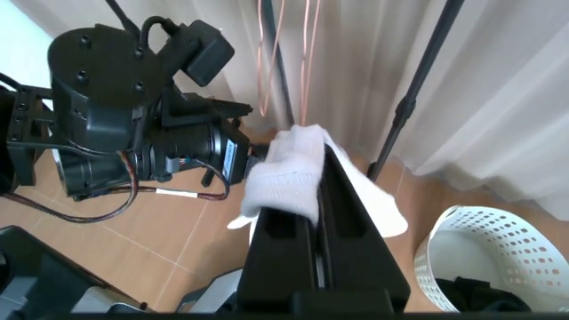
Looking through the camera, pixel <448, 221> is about 105.7 cm away.
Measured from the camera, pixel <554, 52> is 57.7 cm away.
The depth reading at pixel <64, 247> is 142.5 cm.
